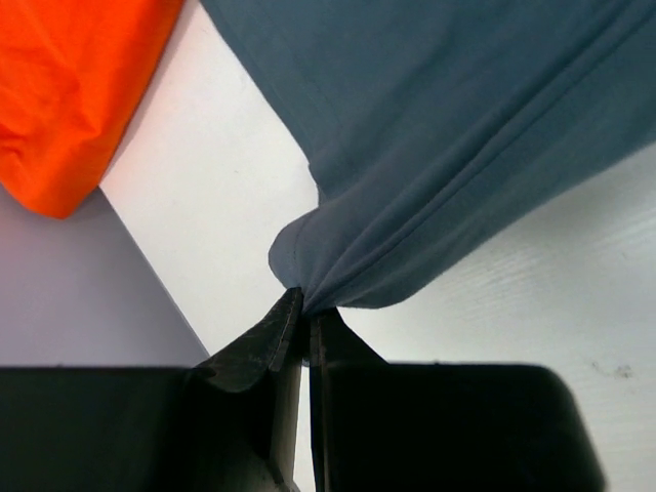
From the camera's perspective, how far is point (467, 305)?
0.730 ft

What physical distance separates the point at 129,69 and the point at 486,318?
26.5 cm

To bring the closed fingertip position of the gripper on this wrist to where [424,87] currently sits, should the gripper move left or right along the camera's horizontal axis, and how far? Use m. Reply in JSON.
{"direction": "right", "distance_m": 0.053}

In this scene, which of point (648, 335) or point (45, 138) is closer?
point (648, 335)

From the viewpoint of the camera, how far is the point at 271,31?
0.718 feet

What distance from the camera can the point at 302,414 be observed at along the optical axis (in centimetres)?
4.7

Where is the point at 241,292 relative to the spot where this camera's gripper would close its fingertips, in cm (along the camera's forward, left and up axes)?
(16.0, 5.8, -1.4)

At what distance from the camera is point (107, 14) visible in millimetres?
236

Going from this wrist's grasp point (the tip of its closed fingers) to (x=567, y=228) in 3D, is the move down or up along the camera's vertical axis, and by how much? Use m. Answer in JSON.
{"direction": "up", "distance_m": 0.028}

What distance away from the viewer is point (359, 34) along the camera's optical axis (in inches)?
7.70

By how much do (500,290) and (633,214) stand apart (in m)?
0.07

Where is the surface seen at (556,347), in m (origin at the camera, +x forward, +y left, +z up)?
(0.207, -0.121, -0.050)

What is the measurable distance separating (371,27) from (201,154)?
0.14 m

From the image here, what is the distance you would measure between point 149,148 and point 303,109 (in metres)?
0.14

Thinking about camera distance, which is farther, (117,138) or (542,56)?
(117,138)

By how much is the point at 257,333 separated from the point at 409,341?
170 millimetres

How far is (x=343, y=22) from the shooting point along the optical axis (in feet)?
0.65

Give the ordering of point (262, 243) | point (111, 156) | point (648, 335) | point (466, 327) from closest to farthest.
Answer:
point (648, 335)
point (466, 327)
point (262, 243)
point (111, 156)

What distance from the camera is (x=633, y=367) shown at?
192 mm

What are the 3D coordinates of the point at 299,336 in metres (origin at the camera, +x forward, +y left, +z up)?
(0.101, 0.006, -0.021)

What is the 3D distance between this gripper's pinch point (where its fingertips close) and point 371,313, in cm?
11.5

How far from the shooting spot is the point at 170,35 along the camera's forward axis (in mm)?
255

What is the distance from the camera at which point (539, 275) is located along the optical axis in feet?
0.65

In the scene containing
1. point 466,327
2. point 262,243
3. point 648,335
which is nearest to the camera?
point 648,335

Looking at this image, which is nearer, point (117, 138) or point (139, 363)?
point (117, 138)

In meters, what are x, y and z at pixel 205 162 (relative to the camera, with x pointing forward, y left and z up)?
(0.279, 0.083, 0.063)

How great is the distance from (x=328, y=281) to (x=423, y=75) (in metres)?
0.12
